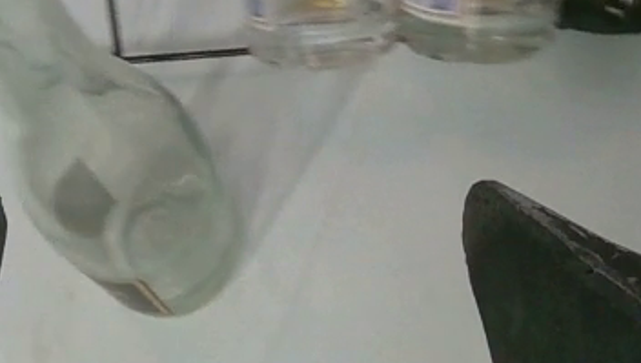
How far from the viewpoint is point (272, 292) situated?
1.464ft

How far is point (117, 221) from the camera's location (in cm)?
30.2

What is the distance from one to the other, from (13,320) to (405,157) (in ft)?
0.806

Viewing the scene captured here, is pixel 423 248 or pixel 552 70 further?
pixel 552 70

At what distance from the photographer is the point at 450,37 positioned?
1.377 ft

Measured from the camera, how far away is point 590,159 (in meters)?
0.470

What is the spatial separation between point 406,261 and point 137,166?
0.203m

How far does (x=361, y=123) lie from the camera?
18.89 inches

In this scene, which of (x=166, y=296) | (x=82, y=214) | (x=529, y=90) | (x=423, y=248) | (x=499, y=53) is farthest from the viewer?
(x=529, y=90)

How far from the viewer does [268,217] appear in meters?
0.461

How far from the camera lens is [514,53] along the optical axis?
1.398 ft

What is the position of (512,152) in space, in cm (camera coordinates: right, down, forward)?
(11.0, -1.8, 47.3)

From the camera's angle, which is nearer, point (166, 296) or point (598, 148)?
point (166, 296)

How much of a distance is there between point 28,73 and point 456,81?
323 millimetres

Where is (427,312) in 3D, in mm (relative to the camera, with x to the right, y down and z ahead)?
(56, 70, 442)

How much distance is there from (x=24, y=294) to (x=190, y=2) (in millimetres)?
213

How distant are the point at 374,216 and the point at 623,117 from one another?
15.9 cm

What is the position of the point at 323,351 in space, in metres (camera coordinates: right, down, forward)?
(0.000, 0.090, 0.435)

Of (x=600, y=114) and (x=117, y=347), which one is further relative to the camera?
(x=600, y=114)

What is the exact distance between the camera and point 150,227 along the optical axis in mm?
319

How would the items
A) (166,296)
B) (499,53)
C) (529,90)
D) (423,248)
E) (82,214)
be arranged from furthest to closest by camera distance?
(529,90) > (423,248) > (499,53) > (166,296) > (82,214)

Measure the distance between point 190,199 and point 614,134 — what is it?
26.8 cm

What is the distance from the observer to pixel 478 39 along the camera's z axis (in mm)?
417
